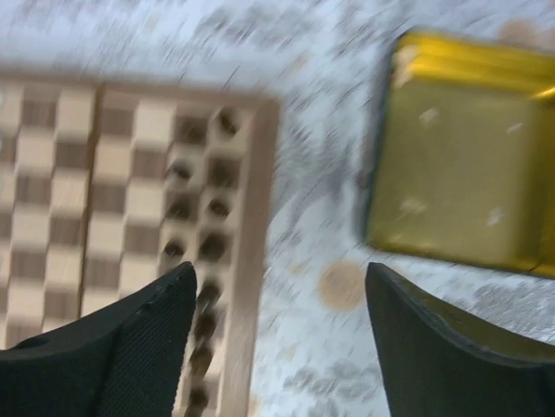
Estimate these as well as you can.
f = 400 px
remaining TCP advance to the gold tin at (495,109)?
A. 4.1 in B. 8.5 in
B.
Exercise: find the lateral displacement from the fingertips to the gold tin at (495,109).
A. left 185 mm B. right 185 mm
B.
